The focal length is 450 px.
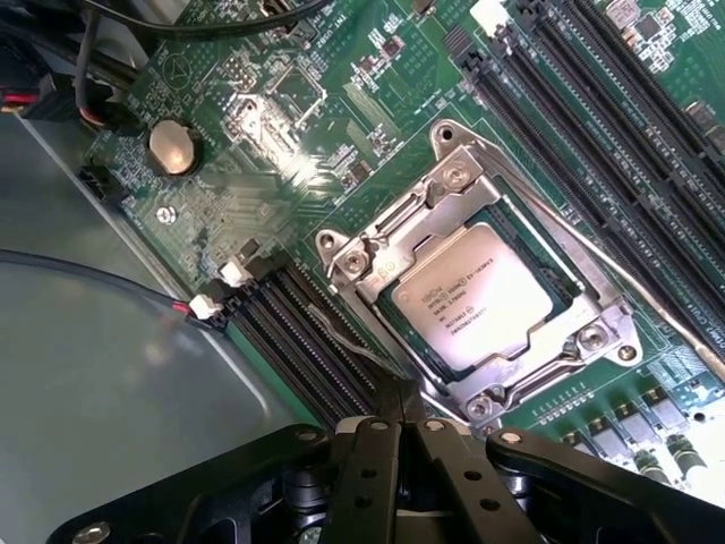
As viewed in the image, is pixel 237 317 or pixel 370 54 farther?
pixel 237 317

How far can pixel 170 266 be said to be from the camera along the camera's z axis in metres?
0.19

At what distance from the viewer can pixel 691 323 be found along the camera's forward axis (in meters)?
0.14

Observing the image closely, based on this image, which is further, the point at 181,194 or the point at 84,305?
the point at 181,194

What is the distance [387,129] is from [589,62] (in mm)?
64

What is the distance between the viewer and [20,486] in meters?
0.11

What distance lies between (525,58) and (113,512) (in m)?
0.15

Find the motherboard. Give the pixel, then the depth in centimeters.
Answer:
(282, 125), 16.2 centimeters

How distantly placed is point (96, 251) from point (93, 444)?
7.8 centimetres

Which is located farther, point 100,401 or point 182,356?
point 182,356

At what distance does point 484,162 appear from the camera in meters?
0.14

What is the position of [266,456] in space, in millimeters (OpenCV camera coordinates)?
(-21, 39, 96)

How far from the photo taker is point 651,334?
0.481 ft

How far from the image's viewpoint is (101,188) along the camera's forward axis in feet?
0.58

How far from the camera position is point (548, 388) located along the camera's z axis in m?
0.16

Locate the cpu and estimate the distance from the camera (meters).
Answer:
[477,308], 0.152 meters

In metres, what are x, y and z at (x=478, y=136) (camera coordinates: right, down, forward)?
(0.038, -0.046, 0.144)

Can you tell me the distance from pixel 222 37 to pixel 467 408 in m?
0.15

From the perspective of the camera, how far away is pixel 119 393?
142 mm
